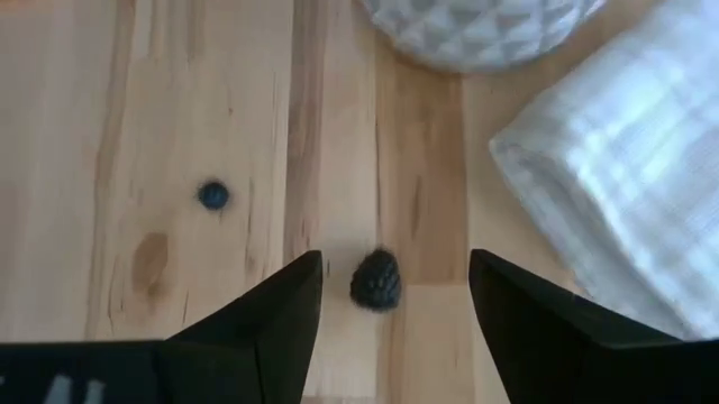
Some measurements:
Planning a pinch grasp on the dark blackberry: how wide is it (cm)? Roughly is fine.
Answer: 2 centimeters, roughly.
2.8 centimeters of clearance, enough for the small blueberry? Write 1 for yes and 0 for no.
Answer: 1
Which of the two, the table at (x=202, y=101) or the pot, is further from the camera?
Answer: The table, I'd say.
Please tell me whether the small blueberry or the folded white cloth is farther from the camera.
Answer: Looks like the small blueberry.
